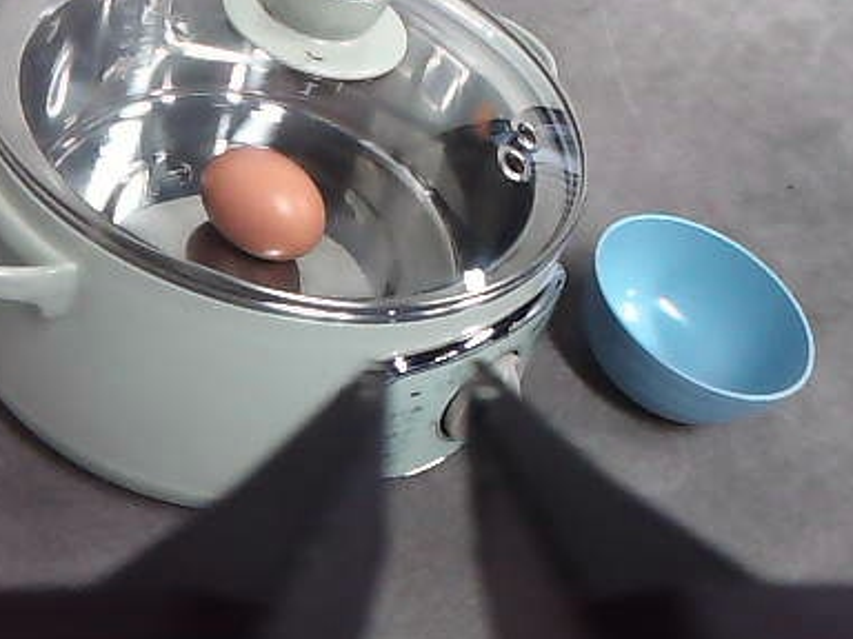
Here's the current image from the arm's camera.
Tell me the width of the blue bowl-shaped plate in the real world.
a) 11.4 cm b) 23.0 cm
a
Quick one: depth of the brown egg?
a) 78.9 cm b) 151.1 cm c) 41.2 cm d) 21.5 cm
c
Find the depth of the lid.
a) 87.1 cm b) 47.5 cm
b
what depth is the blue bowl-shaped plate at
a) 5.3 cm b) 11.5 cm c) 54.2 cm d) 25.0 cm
c
